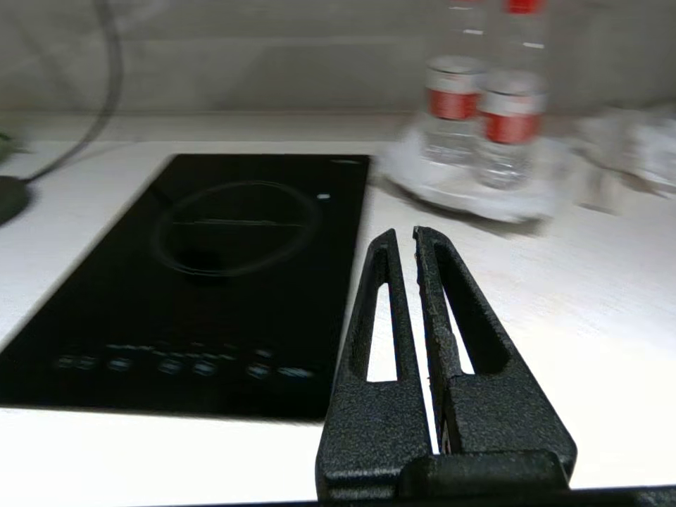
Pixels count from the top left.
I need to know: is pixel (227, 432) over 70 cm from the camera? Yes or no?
No
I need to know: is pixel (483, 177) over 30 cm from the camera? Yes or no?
Yes
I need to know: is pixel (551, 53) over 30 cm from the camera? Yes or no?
Yes
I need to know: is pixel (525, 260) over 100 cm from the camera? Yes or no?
No
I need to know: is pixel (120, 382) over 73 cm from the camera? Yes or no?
No
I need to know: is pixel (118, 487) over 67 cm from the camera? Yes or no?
No
